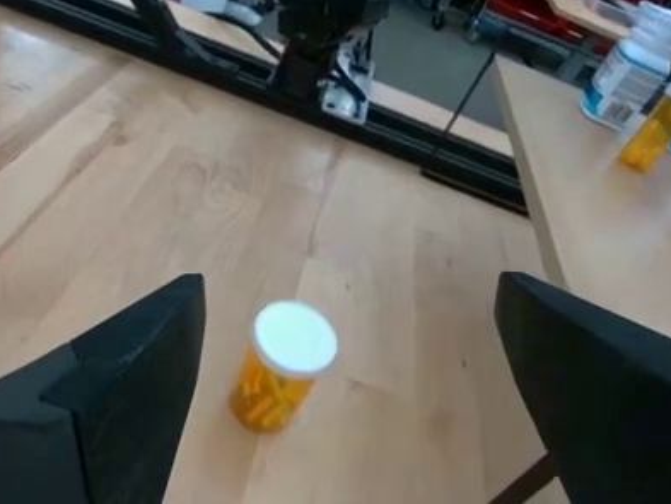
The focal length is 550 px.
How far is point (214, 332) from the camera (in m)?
0.35
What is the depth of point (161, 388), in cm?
8.1
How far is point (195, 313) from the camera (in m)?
0.10
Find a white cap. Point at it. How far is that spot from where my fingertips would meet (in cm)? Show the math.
Where the fingertips would meet: pixel (348, 294), depth ≈ 10.9 cm
White cap: pixel (296, 342), depth ≈ 28.3 cm
Forward = object depth - fingertip depth = 28.3 - 10.9 = 17.4 cm
Right of the fingertips ≈ -1.0 cm
Down from the fingertips ≈ 5.5 cm
Straight-line distance = √(forward² + right² + down²) = √(17.4² + (-1.0)² + 5.5²) = 18.3 cm
